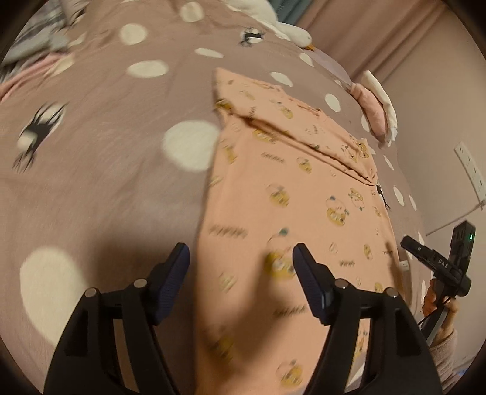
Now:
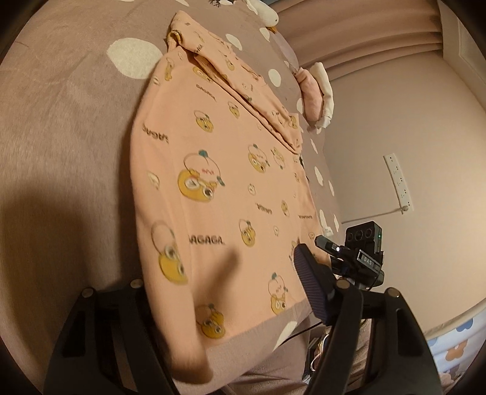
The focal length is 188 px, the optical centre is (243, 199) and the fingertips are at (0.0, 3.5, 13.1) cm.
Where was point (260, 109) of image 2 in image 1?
[330, 152]
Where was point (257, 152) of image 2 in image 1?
[335, 205]
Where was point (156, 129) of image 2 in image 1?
[234, 226]
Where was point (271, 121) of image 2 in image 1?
[343, 160]
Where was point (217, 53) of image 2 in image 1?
[271, 106]
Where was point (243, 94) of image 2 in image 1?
[310, 143]
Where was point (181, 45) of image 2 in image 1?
[233, 113]
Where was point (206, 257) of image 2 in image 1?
[292, 325]
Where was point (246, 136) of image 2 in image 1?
[322, 191]
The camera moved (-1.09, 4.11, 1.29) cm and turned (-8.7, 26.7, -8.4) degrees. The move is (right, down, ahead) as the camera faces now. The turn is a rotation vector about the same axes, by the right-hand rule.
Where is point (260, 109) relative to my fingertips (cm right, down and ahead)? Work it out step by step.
Match in image 1: (330, 152)
Lens distortion: too large to triangulate
Depth by eye ≈ 28.6 cm
Right of the camera ≈ 2.8 cm
Down from the camera ≈ -15.0 cm
From the fingertips = (right, down, depth) - fingertips = (2.8, -15.0, 28.6) - (0.0, 3.5, 13.1) = (2.8, -18.5, 15.5) cm
Between the fingers? no
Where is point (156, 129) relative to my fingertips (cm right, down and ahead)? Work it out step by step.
Match in image 1: (234, 226)
Lens distortion: too large to triangulate
Depth by eye ≈ 11.4 cm
Right of the camera ≈ -6.1 cm
Down from the camera ≈ -4.9 cm
From the fingertips = (right, down, depth) - fingertips = (-6.1, -4.9, 11.4) - (0.0, 3.5, 13.1) = (-6.1, -8.4, -1.7) cm
Between the fingers? no
